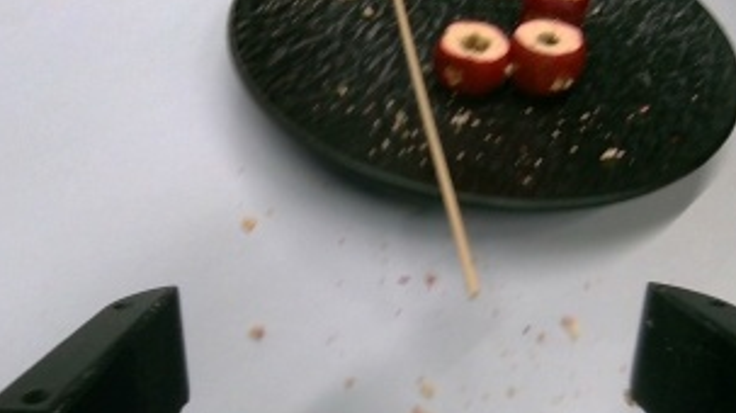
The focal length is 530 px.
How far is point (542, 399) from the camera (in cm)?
15.2
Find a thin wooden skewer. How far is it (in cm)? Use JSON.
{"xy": [438, 159], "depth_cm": 17.9}
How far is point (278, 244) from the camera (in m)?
0.18
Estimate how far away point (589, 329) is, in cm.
16.6
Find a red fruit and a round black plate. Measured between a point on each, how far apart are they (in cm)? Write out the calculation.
Red fruit: at (470, 54), depth ≈ 19.9 cm
Round black plate: at (584, 149), depth ≈ 18.9 cm
Difference in the image plane ≈ 5.5 cm
Depth difference = 19.9 - 18.9 = 1.0 cm
Straight-line distance = √(difference in the image plane² + depth difference²) = √(5.5² + 1.0²) = 5.6 cm
